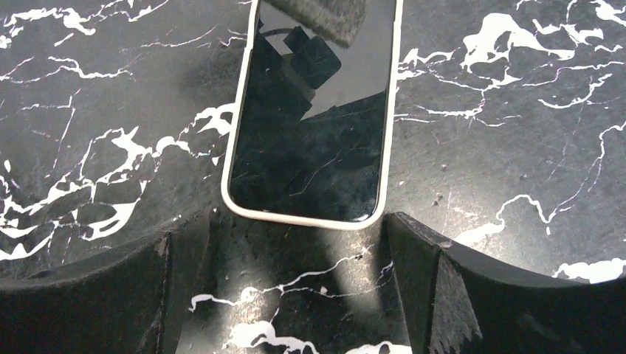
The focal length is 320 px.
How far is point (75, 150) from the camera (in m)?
0.165
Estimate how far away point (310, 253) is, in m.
0.153
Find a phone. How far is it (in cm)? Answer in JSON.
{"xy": [309, 147], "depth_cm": 15.7}
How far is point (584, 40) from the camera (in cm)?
16.8
